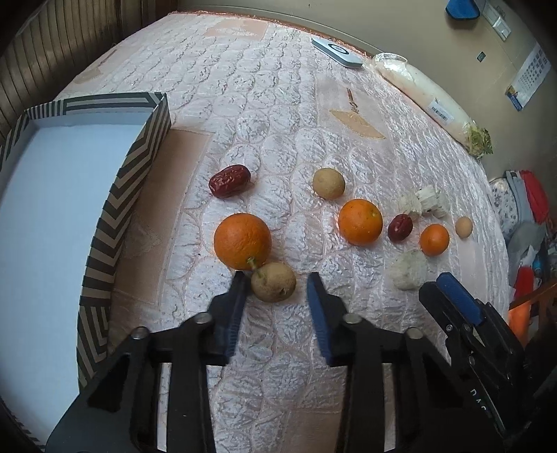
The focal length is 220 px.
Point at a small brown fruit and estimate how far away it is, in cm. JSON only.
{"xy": [273, 281], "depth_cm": 11.3}
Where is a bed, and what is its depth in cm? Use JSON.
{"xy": [279, 105], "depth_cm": 19.5}
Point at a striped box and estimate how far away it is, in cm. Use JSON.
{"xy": [139, 167], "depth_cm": 11.6}
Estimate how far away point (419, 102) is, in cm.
29.7
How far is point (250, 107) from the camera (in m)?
0.183
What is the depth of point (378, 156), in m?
0.205
